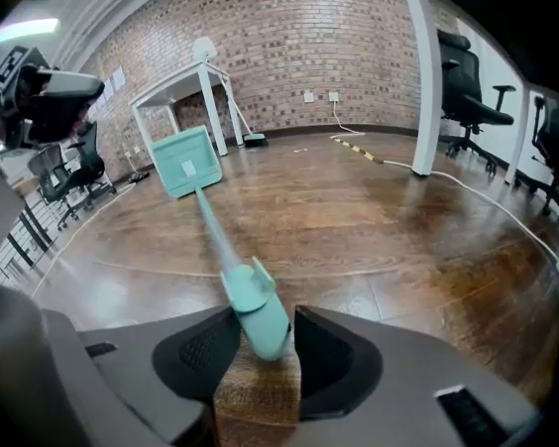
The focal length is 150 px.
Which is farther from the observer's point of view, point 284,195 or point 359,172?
point 359,172

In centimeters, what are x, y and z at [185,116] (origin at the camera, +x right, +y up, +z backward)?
(-103.8, 122.8, -129.8)

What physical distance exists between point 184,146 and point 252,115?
119.1 cm

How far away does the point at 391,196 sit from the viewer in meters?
0.332

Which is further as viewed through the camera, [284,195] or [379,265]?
[284,195]

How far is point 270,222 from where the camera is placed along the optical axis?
0.302 meters

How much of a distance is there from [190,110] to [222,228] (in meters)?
1.804

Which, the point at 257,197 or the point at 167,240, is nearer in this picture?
the point at 167,240

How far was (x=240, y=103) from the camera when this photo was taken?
127.0 centimetres

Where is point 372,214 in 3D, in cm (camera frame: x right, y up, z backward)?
(19.3, 1.9, -28.5)

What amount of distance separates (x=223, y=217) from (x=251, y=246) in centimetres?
13.1

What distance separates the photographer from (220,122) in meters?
1.380

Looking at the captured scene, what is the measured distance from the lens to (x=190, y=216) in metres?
0.365

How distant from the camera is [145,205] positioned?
1.694ft

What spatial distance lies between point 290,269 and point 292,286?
28 mm

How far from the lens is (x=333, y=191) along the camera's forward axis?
1.239 feet

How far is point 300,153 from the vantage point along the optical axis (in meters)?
0.776

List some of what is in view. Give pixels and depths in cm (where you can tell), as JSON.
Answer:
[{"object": "pan", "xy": [185, 161], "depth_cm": 51.5}, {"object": "grip", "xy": [257, 309]}]
